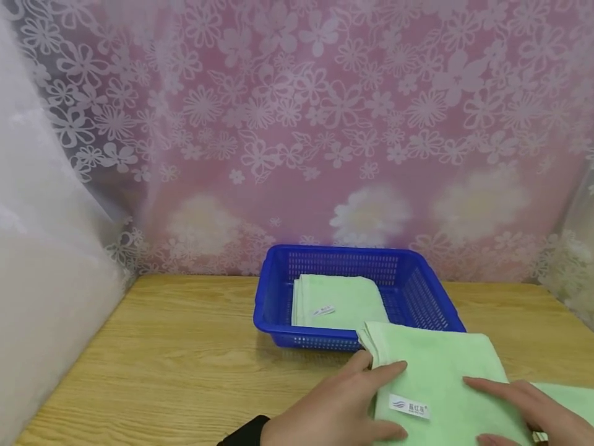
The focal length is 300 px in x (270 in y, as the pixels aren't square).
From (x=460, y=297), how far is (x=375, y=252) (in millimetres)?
225

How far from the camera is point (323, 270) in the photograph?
0.722m

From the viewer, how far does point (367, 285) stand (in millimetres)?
657

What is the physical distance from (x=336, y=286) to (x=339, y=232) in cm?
13.3

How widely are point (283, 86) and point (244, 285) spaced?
19.75 inches

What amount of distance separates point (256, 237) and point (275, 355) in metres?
0.279

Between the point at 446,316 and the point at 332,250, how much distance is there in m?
0.265

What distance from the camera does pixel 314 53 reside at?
47.5 cm

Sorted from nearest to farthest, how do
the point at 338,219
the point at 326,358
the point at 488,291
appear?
the point at 326,358 → the point at 338,219 → the point at 488,291

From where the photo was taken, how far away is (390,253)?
2.286ft

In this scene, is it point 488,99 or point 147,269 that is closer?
point 488,99

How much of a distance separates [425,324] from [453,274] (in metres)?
0.235

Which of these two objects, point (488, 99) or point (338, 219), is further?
point (338, 219)

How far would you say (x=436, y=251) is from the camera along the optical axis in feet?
2.364

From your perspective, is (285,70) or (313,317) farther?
(313,317)

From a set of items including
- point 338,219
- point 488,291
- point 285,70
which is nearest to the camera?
point 285,70

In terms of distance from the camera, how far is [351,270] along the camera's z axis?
28.60 inches

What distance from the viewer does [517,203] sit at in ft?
2.098

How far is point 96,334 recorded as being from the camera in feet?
1.910

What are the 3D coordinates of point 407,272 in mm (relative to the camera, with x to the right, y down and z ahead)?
(256, 129, 713)

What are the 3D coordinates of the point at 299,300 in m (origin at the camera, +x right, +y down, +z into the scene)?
(0.005, 0.183, 0.640)

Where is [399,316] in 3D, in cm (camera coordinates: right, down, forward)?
(21.8, 21.9, 64.9)

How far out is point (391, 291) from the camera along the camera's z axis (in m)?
0.735
